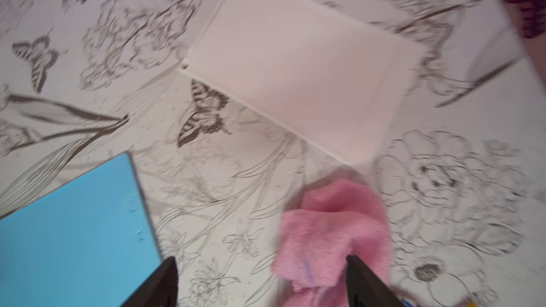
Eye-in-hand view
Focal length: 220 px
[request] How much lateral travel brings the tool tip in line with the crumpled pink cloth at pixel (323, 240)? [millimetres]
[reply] 50 millimetres right.
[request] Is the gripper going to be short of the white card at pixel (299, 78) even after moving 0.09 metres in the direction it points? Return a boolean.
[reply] True
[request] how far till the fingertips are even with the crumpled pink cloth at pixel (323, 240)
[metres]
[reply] Around 0.067 metres.
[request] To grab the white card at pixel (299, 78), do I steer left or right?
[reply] Right.
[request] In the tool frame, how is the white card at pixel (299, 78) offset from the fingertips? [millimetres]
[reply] 42 millimetres right, 38 millimetres up and 203 millimetres forward.
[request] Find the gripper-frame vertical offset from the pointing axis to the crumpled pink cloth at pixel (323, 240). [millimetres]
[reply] 59 millimetres down.
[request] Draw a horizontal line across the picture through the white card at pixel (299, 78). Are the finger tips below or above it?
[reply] Below.
